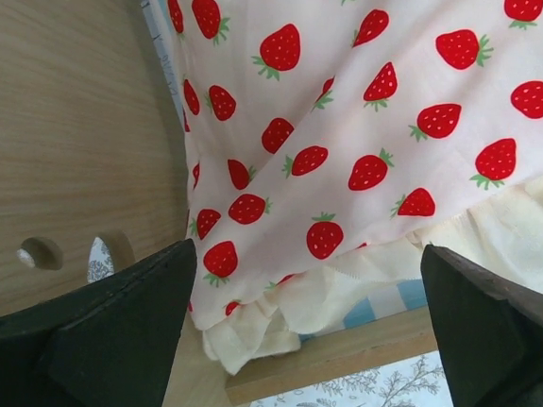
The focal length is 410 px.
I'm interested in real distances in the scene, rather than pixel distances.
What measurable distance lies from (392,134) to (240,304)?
0.104m

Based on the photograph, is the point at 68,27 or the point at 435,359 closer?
the point at 68,27

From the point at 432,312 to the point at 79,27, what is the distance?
213mm

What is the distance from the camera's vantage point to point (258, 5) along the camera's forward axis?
155 millimetres

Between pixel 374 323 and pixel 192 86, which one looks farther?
pixel 374 323

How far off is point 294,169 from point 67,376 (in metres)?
0.109

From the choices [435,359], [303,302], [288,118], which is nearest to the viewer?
[288,118]

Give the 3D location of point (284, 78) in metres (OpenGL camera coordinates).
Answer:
(0.006, 0.050, -0.162)

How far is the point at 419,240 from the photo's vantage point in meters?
0.182

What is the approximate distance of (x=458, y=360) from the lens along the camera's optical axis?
0.353 ft

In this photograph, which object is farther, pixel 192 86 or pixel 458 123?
pixel 192 86

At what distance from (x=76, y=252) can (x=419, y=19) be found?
0.157m

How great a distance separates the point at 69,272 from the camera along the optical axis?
0.155 m

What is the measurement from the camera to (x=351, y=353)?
0.220 m

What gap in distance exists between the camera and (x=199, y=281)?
0.190m

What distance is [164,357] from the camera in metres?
0.123

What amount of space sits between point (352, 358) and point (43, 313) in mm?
172

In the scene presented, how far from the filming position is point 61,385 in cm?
7.6

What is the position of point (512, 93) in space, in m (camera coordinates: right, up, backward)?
(0.095, 0.044, -0.150)

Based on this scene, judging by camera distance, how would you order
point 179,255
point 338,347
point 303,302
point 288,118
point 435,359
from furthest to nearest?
point 435,359 → point 338,347 → point 303,302 → point 288,118 → point 179,255

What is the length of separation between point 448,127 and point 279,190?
0.235 ft

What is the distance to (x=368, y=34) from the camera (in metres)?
0.148

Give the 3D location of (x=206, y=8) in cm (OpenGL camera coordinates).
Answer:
(-2.6, 7.8, -16.6)
